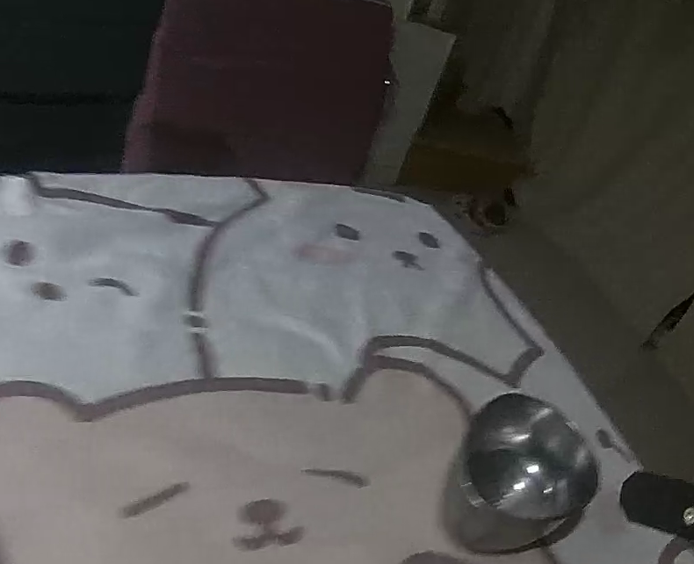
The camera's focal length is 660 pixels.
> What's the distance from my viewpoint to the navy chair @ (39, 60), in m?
Looks like 0.955 m.
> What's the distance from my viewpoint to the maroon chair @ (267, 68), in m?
Looks like 1.871 m.
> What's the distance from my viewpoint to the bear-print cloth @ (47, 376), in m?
Looks like 0.332 m.
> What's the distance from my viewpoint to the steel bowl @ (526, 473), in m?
Looks like 0.397 m.
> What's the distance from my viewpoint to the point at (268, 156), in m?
Looks like 2.068 m.
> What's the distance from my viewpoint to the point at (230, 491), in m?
Looks like 0.315 m.
